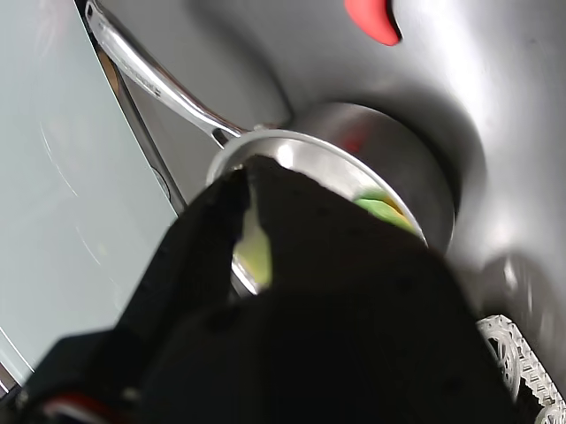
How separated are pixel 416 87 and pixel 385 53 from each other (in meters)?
0.04

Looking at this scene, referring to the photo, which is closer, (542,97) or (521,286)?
(542,97)

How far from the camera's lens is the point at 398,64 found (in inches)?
10.56

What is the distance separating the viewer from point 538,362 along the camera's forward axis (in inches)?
12.10

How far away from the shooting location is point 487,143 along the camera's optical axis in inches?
10.11

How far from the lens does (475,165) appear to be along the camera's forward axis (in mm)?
275

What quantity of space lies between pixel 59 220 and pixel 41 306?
129 mm

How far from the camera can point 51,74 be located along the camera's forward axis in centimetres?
46.0

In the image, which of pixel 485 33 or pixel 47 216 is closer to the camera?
pixel 485 33

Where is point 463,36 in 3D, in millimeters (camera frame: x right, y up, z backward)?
(138, 130, -221)

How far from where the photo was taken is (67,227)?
1.583ft

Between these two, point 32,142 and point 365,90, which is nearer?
point 365,90

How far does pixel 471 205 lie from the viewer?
296mm

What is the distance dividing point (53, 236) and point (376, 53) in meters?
0.47

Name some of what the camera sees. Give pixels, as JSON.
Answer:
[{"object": "pan", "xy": [398, 159]}]

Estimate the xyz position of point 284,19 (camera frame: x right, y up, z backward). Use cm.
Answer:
(0.9, 17.4, -30.5)

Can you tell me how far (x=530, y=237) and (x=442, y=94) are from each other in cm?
14.8

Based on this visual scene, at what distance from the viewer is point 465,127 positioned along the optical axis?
0.26 meters
